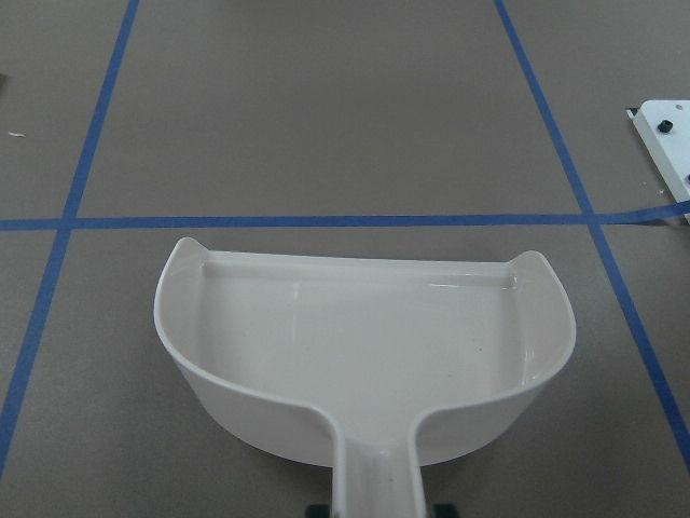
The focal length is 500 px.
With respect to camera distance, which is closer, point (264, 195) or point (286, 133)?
point (264, 195)

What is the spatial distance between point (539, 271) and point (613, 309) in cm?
6.9

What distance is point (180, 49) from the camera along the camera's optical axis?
480 mm

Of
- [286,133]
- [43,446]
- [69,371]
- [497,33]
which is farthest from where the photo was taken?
[497,33]

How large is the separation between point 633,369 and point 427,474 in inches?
6.07

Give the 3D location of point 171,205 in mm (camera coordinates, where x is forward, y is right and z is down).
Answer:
(374, -129, -42)

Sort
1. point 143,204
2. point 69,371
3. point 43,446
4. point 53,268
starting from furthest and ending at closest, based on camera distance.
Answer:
point 143,204, point 53,268, point 69,371, point 43,446

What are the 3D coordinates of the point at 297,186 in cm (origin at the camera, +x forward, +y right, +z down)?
(39.2, -3.8, -5.9)

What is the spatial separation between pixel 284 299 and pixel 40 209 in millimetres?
197

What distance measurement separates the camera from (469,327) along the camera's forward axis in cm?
32.3

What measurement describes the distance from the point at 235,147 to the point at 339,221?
0.113 m

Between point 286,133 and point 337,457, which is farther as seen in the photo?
point 286,133

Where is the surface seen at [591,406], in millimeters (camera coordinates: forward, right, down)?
(308, 151, 89)

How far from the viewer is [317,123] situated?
433mm

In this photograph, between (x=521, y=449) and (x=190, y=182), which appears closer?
(x=521, y=449)

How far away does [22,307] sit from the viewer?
0.321 metres

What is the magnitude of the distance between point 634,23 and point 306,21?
36.2cm

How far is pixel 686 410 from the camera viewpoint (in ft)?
1.015

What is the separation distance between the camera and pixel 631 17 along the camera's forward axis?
558 millimetres

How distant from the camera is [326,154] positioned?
0.413 metres

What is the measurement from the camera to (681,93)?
1.596ft

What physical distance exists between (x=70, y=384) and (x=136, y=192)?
150 millimetres

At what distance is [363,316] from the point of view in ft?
1.058
